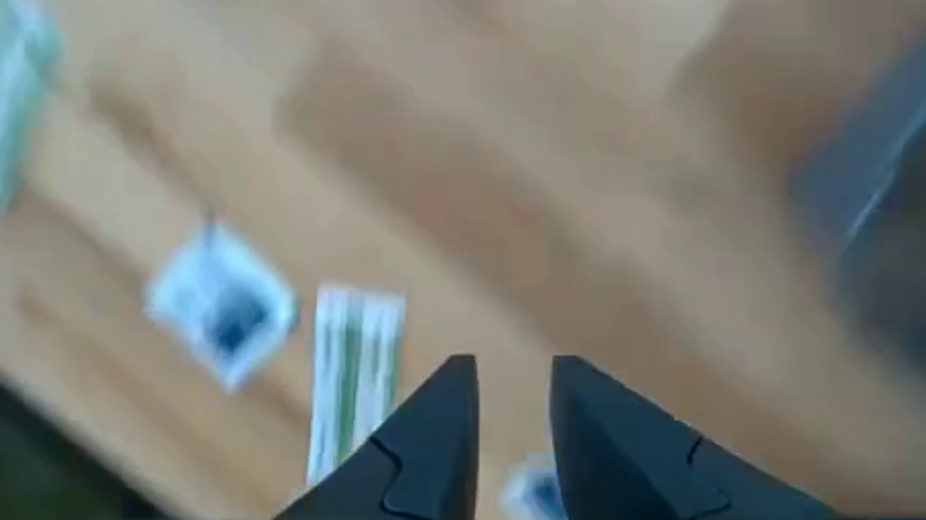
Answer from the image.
(1) Suppose the white square and a cup placed at the exact middle of the image trade positions. Which way does the white square travel, left or right?
(1) right
(2) left
Solution: 1
(2) For the white square to be deleted by the crop, which half of the frame should be trimmed off, right or left?
(1) right
(2) left
Solution: 2
